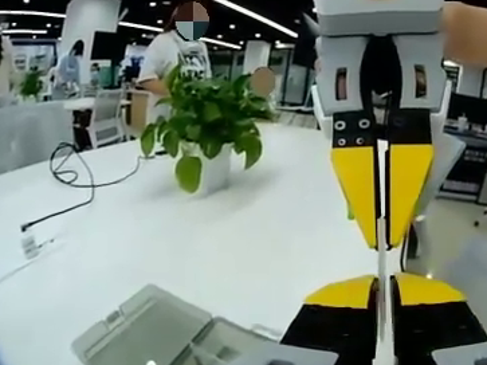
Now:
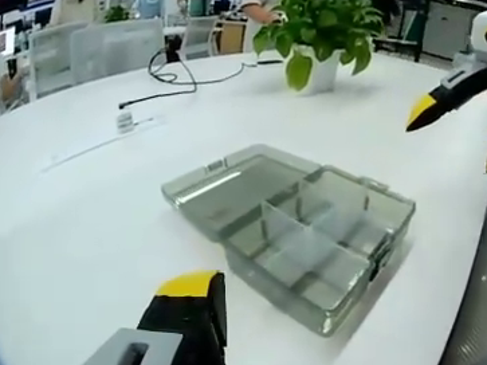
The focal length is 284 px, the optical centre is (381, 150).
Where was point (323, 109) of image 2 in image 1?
[218, 215]
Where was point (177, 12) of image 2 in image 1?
[89, 82]
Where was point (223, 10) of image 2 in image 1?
[133, 76]
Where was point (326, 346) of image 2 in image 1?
out of view
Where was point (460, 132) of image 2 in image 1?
hidden
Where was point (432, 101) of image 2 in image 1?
moved
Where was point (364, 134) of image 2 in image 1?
[260, 246]
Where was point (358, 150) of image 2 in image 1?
[254, 271]
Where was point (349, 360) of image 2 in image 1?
out of view
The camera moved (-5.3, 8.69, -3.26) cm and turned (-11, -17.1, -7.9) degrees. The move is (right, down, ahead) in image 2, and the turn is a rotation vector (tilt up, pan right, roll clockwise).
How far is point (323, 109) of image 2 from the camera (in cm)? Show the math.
Same point in image 1: (218, 215)
Lens distortion: too large to triangulate
Depth: about 65.1 cm
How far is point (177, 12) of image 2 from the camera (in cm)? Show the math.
Same point in image 1: (89, 82)
Lens distortion: too large to triangulate
Depth: about 277.1 cm
